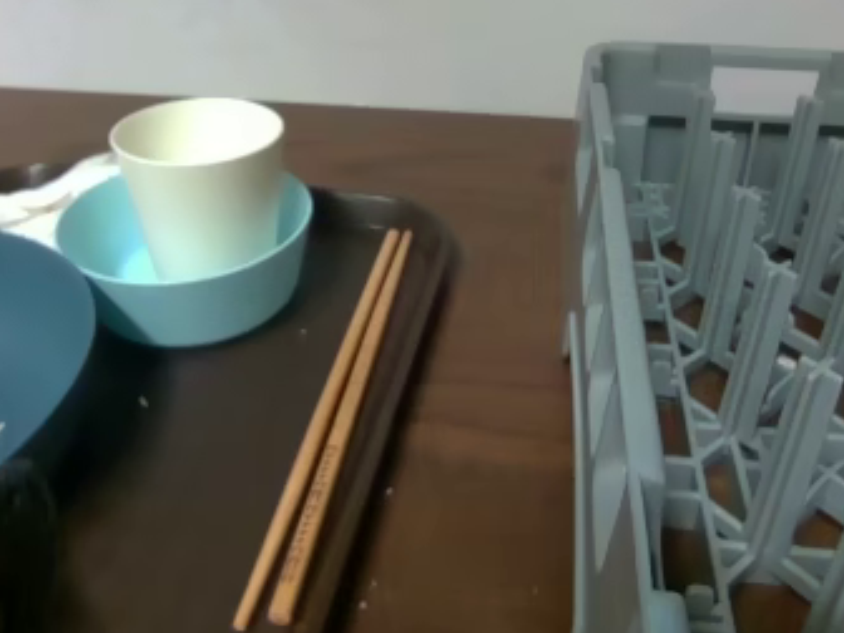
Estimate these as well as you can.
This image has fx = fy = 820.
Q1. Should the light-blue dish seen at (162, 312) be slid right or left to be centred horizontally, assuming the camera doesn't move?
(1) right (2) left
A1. 1

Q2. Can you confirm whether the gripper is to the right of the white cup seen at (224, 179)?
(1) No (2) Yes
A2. 2

